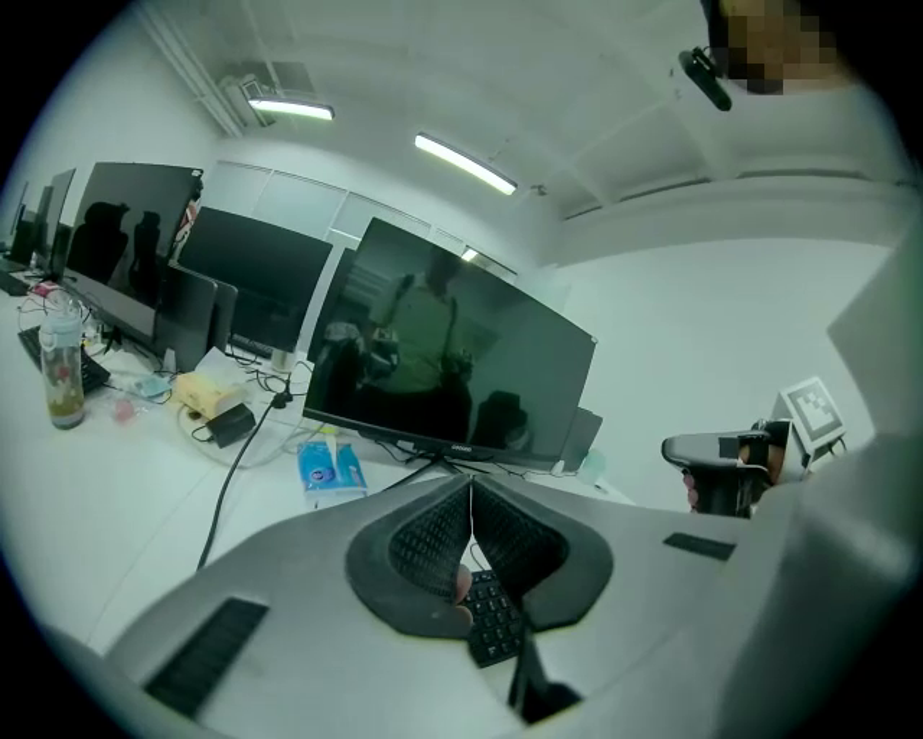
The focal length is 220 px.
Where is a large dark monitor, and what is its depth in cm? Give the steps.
Position in the image: (440, 358)
Endpoints: (419, 447), (481, 270)
Apparent span = √((481 - 419)² + (447 - 270)²) = 188 px
Physical span ≈ 36.9 cm
Depth = focal length · physical span / apparent span = 220 · 36.9 / 188 = 43.2 cm
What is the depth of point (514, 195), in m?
2.43
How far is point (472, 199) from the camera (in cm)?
234.0
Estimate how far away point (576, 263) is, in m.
2.21
